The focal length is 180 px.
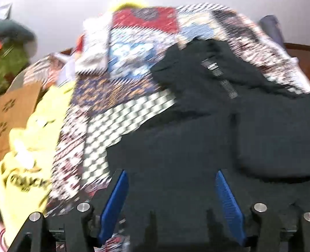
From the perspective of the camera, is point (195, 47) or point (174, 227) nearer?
point (174, 227)

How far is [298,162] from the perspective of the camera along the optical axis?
219mm

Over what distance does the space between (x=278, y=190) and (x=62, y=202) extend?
0.363 meters

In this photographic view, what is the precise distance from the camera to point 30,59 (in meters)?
1.282

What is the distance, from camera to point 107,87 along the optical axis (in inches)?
19.36

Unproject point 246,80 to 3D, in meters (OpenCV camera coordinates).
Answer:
(0.177, -0.091, 0.307)

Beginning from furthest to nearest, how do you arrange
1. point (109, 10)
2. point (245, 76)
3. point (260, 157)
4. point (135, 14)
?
point (109, 10) > point (135, 14) > point (245, 76) > point (260, 157)

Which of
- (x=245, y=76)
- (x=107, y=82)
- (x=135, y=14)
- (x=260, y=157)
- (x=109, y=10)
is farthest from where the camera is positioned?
(x=109, y=10)

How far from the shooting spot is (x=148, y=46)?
19.29 inches

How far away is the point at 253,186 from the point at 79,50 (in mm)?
574

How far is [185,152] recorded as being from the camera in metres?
0.273

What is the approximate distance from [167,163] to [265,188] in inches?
6.07

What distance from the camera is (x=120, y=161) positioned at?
0.291 meters

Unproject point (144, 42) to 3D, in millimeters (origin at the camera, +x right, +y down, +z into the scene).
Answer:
(-35, -252, 494)

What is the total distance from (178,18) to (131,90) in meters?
0.400

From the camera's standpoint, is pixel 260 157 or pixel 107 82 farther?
pixel 107 82

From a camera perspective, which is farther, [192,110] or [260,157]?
[192,110]

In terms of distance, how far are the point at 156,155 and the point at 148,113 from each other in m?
0.135

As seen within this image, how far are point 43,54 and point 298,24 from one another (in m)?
2.515

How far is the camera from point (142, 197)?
0.800 feet

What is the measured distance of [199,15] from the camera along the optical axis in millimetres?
590

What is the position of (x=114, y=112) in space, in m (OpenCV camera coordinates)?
(-0.096, -0.031, 0.415)

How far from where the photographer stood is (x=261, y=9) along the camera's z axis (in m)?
1.106
